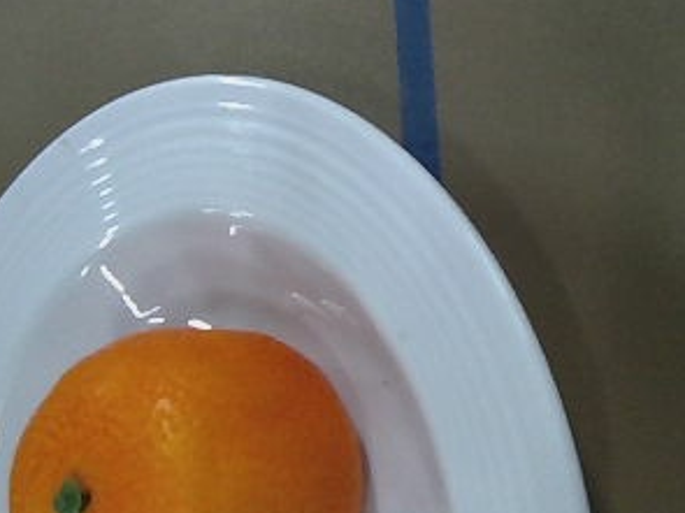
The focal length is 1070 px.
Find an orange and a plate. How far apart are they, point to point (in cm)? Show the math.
Orange: pixel (189, 477), depth ≈ 20.1 cm
Plate: pixel (214, 203), depth ≈ 24.1 cm
Difference in the image plane ≈ 5.2 cm
Depth difference = 24.1 − 20.1 = 4.0 cm
Straight-line distance = √(difference in the image plane² + depth difference²) = √(5.2² + 4.0²) = 6.6 cm
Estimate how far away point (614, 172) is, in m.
0.21
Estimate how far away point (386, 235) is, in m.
0.20
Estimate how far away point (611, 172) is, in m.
0.21
